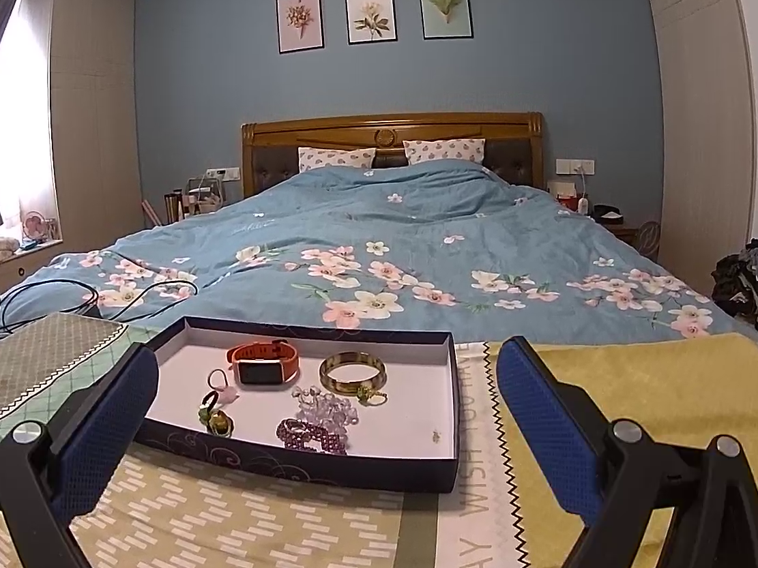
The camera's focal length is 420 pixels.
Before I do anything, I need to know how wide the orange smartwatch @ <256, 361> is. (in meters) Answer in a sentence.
To fit around the orange smartwatch @ <256, 361>, the fingers should spread 0.064 meters.
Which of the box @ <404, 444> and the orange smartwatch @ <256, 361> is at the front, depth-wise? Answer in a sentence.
Measured from the camera, the closer of the box @ <404, 444> and the orange smartwatch @ <256, 361> is the box.
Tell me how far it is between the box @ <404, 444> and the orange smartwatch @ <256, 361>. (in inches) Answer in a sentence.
Taking depth into account, the box @ <404, 444> and the orange smartwatch @ <256, 361> are 6.2 inches apart.
